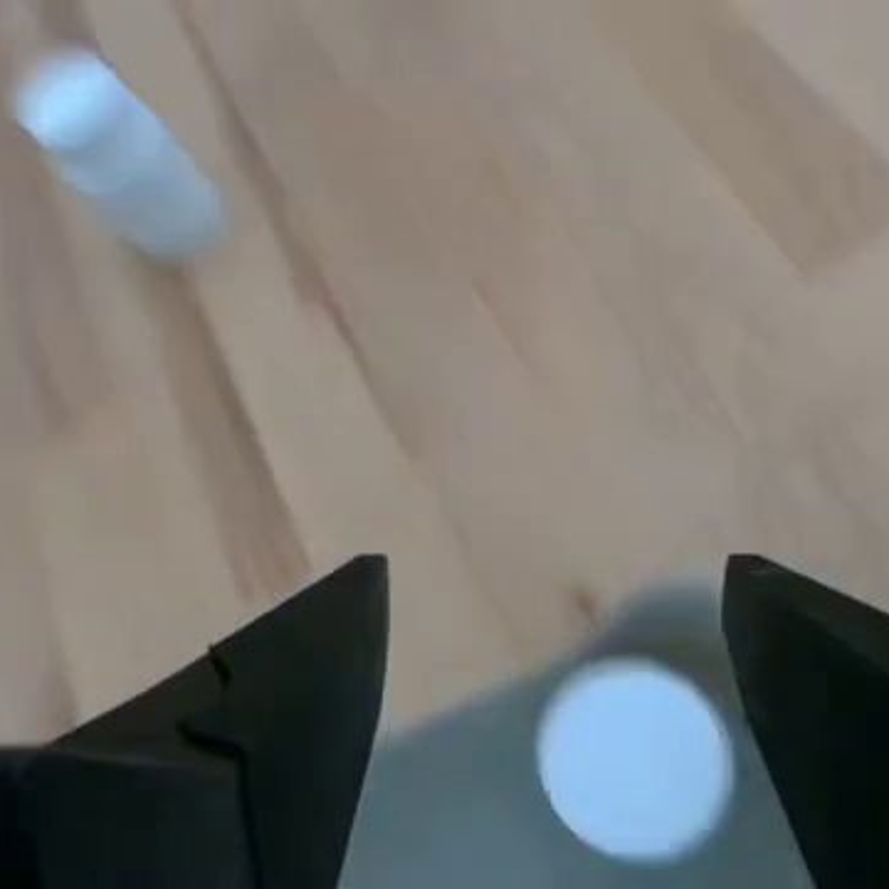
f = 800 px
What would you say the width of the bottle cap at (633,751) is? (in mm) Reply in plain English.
Measured across, the bottle cap at (633,751) comes to 39mm.
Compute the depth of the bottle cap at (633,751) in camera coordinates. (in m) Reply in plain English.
The range from the camera to the bottle cap at (633,751) is 0.154m.
